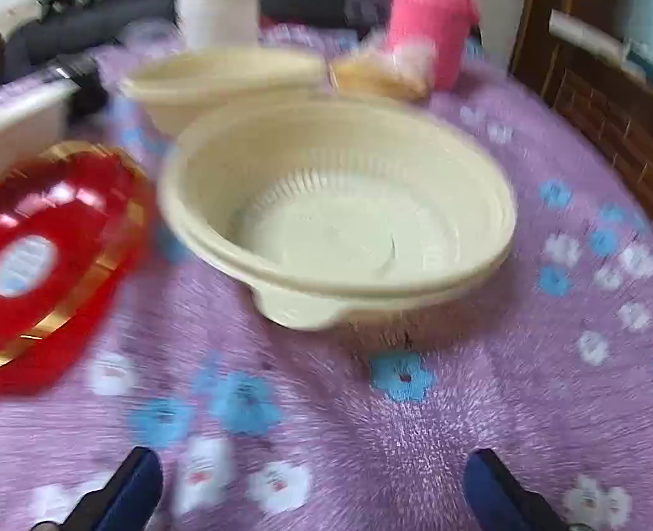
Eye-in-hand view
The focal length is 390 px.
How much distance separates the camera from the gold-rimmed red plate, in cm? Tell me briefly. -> The gold-rimmed red plate sits about 17.3 centimeters away.
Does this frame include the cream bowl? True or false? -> True
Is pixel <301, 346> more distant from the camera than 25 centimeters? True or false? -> False
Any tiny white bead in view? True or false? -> False
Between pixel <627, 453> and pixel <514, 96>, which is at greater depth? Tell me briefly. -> Pixel <514, 96> is deeper.
